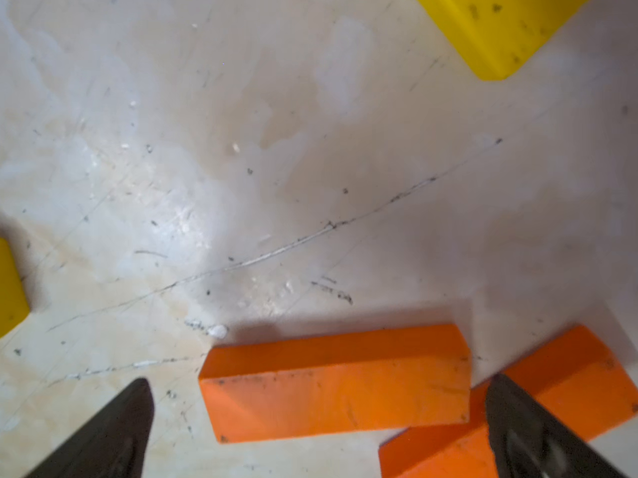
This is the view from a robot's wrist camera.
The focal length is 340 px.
Q: Sanity check: how long is the flat-lying orange bar at x=386, y=378 really?
A: 9.0 cm
Q: Tell me the distance from the viewpoint to the flat-lying orange bar at x=386, y=378.
A: 11.1 cm
